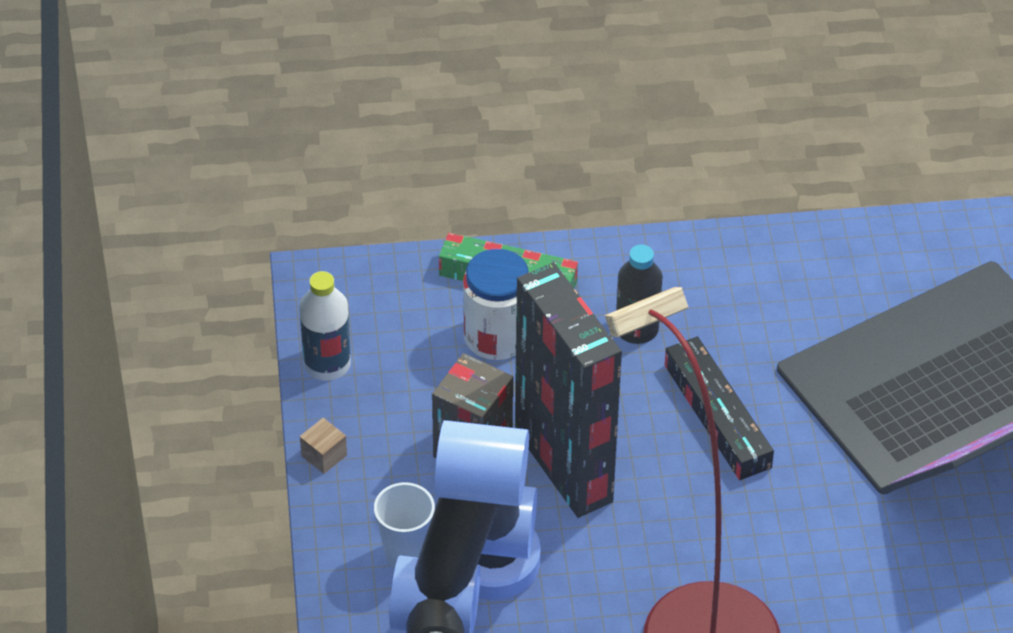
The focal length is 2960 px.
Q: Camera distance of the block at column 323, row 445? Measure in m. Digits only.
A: 3.65
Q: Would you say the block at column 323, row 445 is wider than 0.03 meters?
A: Yep.
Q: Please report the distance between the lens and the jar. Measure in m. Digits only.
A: 3.70
